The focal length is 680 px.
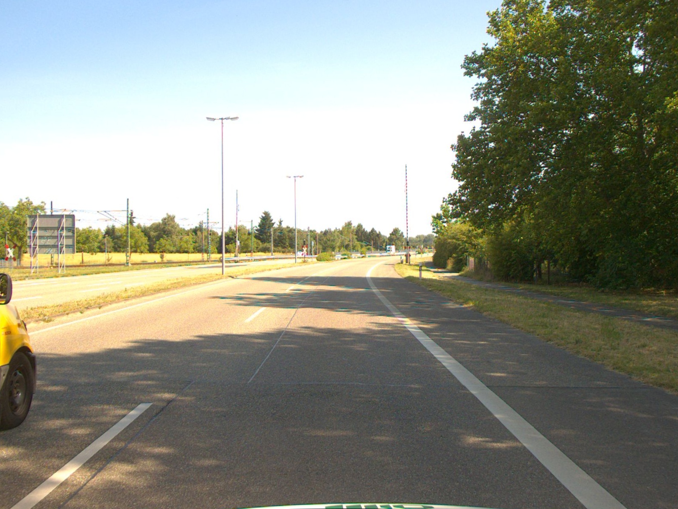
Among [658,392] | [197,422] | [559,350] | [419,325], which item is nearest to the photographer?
[197,422]

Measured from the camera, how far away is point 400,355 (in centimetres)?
1034

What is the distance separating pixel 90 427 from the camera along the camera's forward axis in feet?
19.7

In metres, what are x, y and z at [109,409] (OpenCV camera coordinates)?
(-2.22, 1.43, 6.64)

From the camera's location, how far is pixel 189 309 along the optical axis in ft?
59.2

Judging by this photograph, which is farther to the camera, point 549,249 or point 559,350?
point 549,249

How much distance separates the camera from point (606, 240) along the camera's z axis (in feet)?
110

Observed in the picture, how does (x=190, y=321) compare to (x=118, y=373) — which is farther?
(x=190, y=321)

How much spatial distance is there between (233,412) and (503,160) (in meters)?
26.9

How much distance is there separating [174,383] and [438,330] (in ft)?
23.2

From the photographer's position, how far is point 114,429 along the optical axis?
5994 mm

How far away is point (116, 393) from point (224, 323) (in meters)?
7.11

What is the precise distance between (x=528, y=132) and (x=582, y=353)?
21.6 meters

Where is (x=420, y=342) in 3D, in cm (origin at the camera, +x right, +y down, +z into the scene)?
(139, 144, 1176)

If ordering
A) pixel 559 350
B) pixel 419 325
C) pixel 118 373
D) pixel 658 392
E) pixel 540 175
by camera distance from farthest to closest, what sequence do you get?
pixel 540 175, pixel 419 325, pixel 559 350, pixel 118 373, pixel 658 392

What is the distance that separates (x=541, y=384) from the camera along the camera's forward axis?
8.05 metres

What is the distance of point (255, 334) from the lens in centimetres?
1274

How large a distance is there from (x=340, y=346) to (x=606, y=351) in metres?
4.08

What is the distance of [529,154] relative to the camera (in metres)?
30.1

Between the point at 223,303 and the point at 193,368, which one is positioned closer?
the point at 193,368

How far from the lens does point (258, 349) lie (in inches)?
421

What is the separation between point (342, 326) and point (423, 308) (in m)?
5.37

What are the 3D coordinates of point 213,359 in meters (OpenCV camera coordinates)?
(-1.78, 1.41, 9.73)
